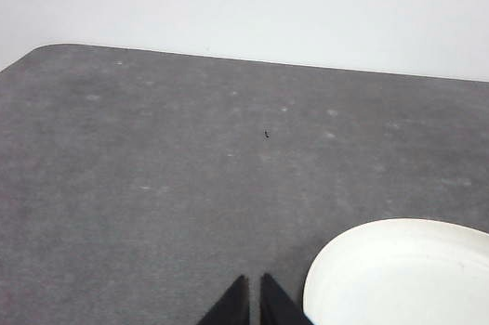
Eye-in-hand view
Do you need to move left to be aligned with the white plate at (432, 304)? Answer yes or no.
no
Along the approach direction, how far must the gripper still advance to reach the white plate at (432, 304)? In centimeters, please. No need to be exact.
13cm in the pointing direction.
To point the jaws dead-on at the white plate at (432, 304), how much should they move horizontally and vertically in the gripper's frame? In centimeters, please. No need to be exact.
You'd move 12cm to the right and 10cm down.
